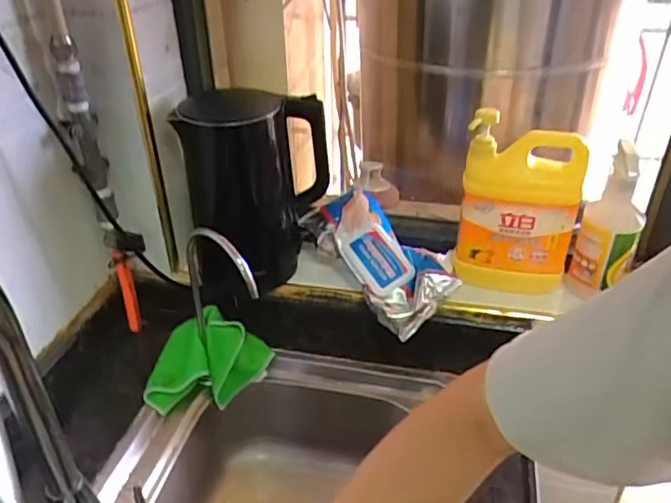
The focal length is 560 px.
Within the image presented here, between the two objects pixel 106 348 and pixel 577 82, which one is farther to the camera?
pixel 577 82

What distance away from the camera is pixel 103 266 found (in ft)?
2.693

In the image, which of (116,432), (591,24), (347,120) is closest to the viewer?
(116,432)

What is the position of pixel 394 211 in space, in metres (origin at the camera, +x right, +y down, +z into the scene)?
(0.104, -0.070, 0.990)

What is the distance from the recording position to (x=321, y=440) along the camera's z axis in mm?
827

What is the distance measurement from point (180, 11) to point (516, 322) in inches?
25.99

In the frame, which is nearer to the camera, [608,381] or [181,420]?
[608,381]

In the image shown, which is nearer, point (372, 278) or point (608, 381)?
point (608, 381)

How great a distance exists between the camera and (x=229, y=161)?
796 millimetres

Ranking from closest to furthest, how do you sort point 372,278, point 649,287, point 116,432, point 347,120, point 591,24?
point 649,287 → point 116,432 → point 372,278 → point 591,24 → point 347,120

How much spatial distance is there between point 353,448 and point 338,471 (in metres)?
0.047

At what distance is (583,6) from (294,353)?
76.8 centimetres

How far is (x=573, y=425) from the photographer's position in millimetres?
310

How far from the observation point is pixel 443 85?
3.990ft

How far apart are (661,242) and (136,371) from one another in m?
0.779

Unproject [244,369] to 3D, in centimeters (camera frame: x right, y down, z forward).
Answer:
(-12.5, 16.3, 77.3)

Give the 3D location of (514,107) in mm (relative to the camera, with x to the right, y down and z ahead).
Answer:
(332, -267, 1040)

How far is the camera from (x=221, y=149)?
0.759m

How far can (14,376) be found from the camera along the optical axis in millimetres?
384

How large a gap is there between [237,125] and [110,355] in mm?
377

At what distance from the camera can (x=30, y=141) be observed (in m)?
0.675

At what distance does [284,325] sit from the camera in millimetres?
831

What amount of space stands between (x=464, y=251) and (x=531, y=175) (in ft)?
0.445
